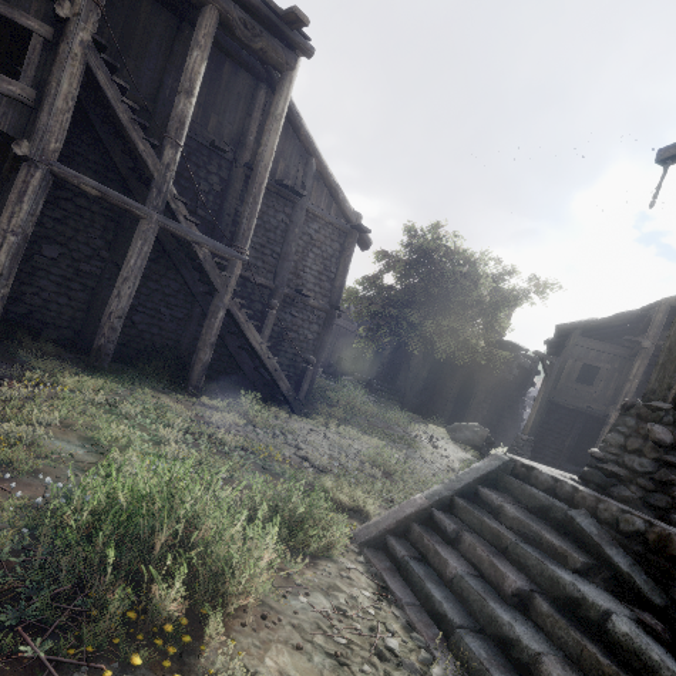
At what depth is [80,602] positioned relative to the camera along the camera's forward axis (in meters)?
2.56

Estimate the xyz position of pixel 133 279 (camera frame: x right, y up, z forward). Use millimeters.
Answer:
(-4696, 1301, 10180)

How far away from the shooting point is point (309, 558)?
453cm

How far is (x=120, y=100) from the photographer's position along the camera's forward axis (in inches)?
384

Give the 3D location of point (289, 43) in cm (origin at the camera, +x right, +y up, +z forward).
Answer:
(-126, 719, 1191)

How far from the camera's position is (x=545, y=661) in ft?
10.5

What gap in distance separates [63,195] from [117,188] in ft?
4.35

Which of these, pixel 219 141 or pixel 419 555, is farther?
pixel 219 141

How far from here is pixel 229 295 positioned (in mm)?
11791

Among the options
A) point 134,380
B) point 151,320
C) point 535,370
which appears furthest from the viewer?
point 535,370

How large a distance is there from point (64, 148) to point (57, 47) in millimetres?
2557

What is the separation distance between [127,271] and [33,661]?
30.3 feet

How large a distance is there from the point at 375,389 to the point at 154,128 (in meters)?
25.2

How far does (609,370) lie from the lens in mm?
21254

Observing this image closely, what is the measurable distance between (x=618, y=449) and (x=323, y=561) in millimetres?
3580

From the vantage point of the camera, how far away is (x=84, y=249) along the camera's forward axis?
452 inches

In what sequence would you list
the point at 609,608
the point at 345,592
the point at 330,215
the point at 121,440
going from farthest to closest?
the point at 330,215 → the point at 121,440 → the point at 345,592 → the point at 609,608

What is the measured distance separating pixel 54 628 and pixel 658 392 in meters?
6.10

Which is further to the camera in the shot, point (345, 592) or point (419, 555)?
point (419, 555)

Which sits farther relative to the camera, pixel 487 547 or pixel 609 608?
pixel 487 547

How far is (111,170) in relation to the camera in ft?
38.4

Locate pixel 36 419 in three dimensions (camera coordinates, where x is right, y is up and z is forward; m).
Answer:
(-3.83, -1.03, 5.39)

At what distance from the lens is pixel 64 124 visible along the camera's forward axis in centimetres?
912
